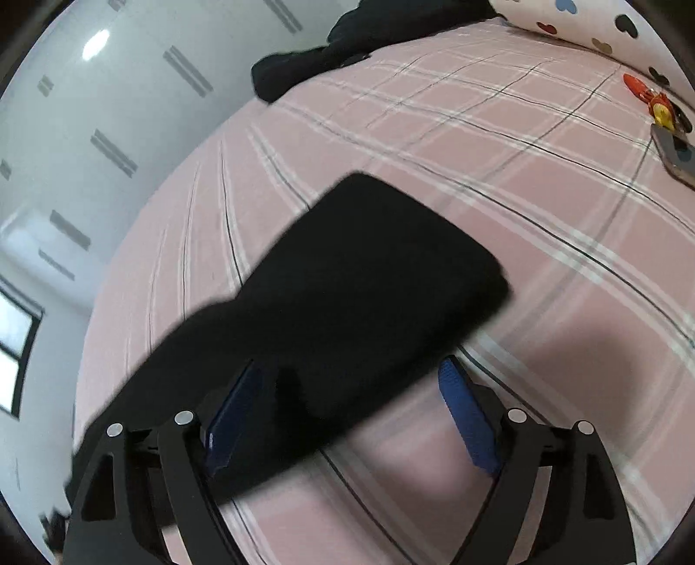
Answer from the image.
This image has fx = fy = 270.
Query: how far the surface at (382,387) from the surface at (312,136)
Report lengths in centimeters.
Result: 31.5 cm.
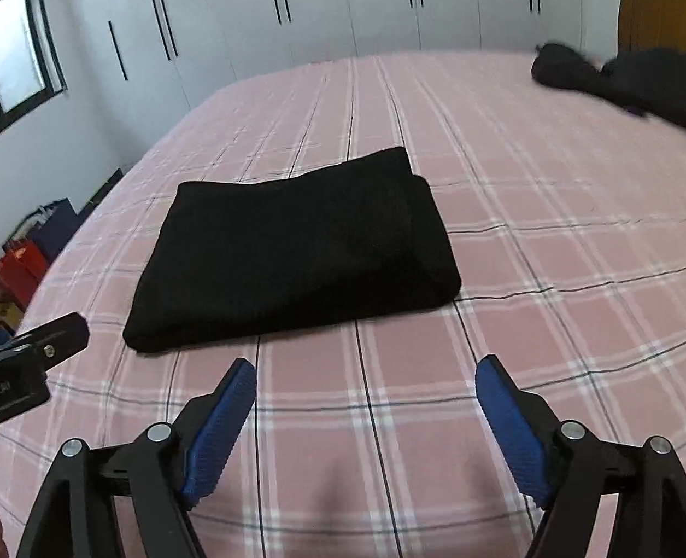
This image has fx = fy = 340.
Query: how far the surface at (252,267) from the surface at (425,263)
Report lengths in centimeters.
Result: 14.0 cm.
